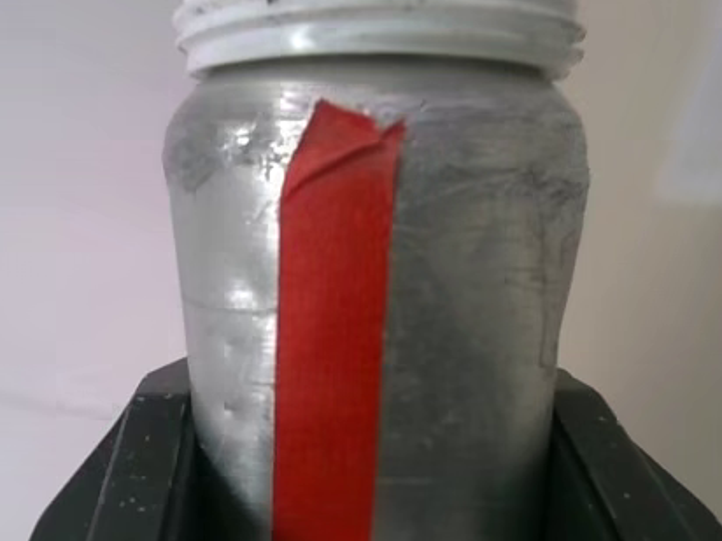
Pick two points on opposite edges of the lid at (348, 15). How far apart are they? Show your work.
Actual size ≈ 3.8 cm
Opposite edges: (176, 14), (575, 18)
Size in pixels = √((575 − 176)² + (18 − 14)²) = 399 px
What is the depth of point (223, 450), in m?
0.068
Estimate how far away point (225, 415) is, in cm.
6.6
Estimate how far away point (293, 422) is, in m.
0.063
